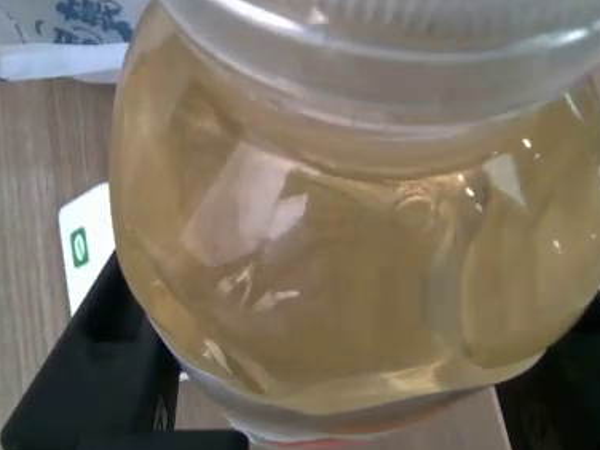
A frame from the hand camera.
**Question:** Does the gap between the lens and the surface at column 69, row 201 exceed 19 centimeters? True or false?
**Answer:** true

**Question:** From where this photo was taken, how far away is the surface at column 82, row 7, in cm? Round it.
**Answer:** about 29 centimeters

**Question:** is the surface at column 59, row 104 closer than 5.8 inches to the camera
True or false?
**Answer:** false

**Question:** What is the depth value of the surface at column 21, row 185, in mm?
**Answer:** about 252 millimeters

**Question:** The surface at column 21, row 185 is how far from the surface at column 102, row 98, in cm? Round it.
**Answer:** about 7 centimeters

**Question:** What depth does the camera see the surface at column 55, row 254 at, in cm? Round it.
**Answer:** about 25 centimeters

